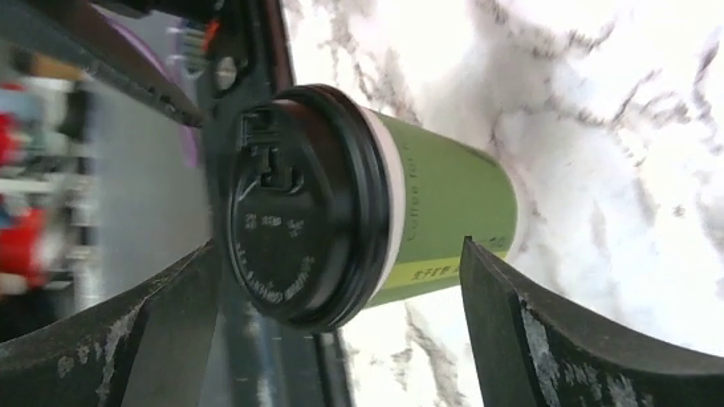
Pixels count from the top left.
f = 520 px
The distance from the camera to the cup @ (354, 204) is 0.158 m.
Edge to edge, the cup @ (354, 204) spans 0.079 m.
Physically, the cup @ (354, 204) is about 0.112 m in length.
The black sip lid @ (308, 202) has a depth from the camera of 0.161 m.
